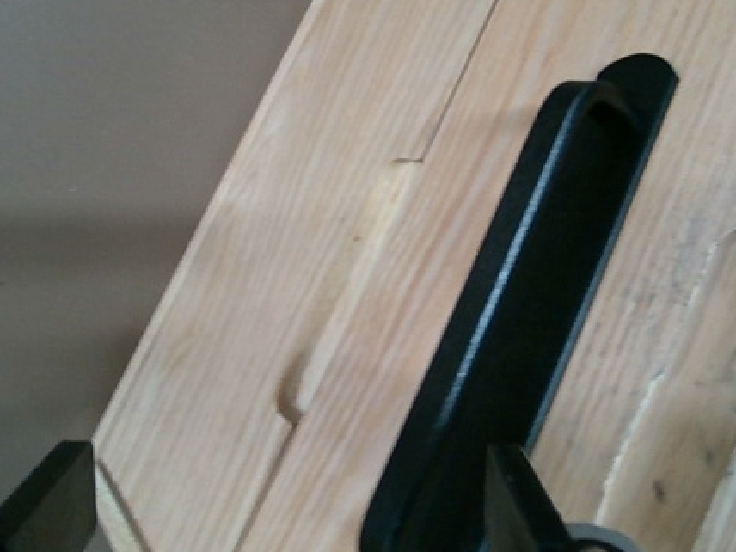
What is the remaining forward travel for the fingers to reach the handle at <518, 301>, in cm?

3 cm

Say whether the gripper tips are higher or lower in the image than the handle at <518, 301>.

lower

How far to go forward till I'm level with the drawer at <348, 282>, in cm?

13 cm

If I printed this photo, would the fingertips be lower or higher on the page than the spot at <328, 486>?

higher

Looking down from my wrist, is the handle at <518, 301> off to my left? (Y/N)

N

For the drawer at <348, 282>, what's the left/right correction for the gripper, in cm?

right: 2 cm

